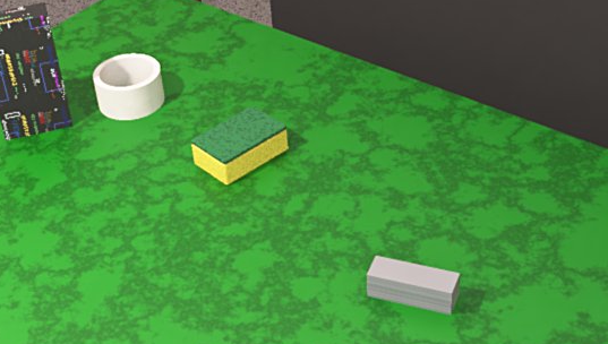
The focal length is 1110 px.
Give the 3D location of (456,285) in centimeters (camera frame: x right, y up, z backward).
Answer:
(16.1, -12.0, -117.7)

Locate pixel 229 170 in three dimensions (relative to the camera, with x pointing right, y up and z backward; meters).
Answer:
(-0.092, 0.002, -1.361)

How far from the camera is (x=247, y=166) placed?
1.382m

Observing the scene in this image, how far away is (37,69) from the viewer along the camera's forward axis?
1429mm

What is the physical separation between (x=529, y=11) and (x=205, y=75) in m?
0.544

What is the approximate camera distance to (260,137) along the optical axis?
1384 mm

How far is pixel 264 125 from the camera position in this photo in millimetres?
1405

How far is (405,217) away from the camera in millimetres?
1305

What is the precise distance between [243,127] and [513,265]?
0.385 m

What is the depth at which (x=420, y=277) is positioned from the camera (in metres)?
1.178

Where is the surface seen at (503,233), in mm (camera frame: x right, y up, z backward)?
(226, -70, -1274)

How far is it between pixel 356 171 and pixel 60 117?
41.1cm

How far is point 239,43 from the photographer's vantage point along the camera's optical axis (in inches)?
64.52

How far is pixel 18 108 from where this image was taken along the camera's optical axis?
1453 millimetres

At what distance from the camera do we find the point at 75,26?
171.0cm
